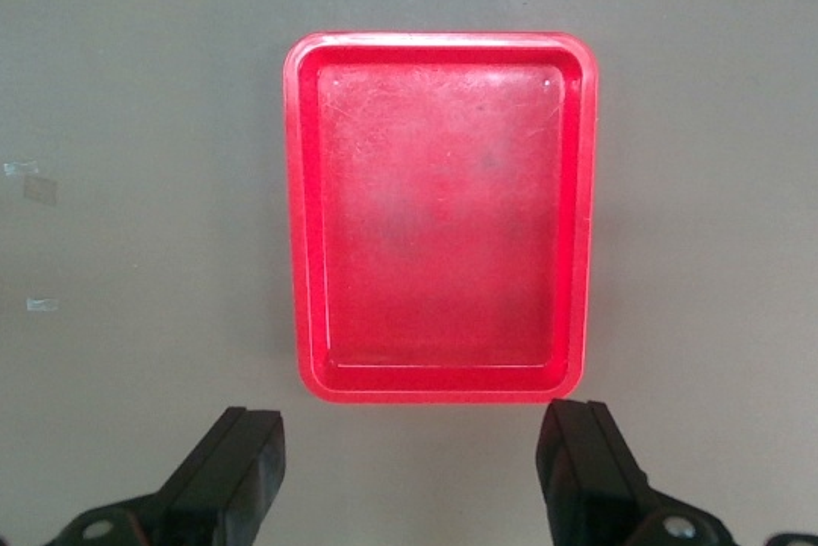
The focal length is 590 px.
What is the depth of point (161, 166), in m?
0.535
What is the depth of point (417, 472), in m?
0.597
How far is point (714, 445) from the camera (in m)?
0.591
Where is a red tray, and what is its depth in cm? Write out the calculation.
Position in the image: (441, 147)
Opposite edges: (440, 34), (440, 401)
Size in pixels = 401 − 34 = 367 px
Real size ≈ 32.9 cm
Distance from the camera = focal length × real size / size in pixels = 590 × 32.9 / 367 = 52.9 cm
